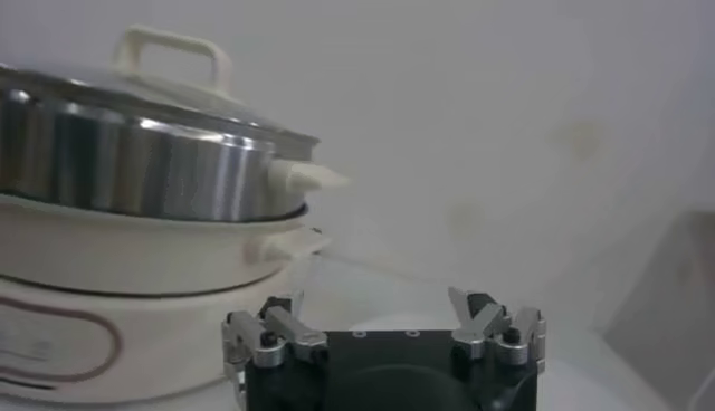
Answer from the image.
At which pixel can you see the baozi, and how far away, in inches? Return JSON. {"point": null, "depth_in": null}
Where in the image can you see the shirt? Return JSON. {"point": null}
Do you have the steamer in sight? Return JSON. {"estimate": true}
